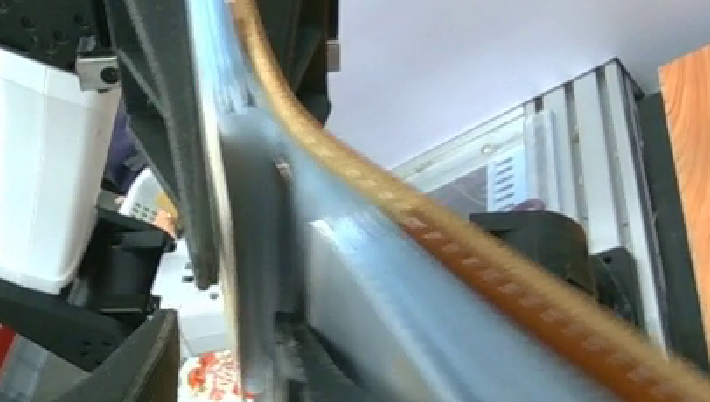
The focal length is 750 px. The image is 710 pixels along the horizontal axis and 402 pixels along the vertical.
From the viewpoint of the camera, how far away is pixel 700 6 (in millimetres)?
650

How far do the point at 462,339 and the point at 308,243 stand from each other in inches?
1.39

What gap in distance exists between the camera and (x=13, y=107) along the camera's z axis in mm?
328

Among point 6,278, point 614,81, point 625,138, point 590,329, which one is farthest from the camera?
point 614,81

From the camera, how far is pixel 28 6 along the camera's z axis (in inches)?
11.56

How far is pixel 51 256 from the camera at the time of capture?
40.1 cm

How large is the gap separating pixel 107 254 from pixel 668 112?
0.440 m

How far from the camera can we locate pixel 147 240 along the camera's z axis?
0.472m

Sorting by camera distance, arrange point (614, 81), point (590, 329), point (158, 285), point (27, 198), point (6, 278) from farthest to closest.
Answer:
1. point (614, 81)
2. point (158, 285)
3. point (6, 278)
4. point (27, 198)
5. point (590, 329)

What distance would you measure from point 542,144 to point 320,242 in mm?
608

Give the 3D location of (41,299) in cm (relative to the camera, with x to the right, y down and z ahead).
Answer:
(-18.4, 5.8, 42.0)

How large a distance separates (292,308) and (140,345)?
0.030 m

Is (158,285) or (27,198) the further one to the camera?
(158,285)

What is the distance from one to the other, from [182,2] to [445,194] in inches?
23.36

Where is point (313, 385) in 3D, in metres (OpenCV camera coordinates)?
(-0.006, 0.025, 0.103)

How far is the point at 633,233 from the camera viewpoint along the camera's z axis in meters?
0.576

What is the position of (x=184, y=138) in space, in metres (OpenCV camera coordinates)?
(-0.037, -0.014, 0.161)

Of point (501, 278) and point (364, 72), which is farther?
point (364, 72)

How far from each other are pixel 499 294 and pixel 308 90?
5.00 inches

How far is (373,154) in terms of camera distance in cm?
81.4

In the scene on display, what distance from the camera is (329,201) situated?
0.111 m

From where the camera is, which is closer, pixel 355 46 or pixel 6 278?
pixel 6 278

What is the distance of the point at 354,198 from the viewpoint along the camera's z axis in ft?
0.354
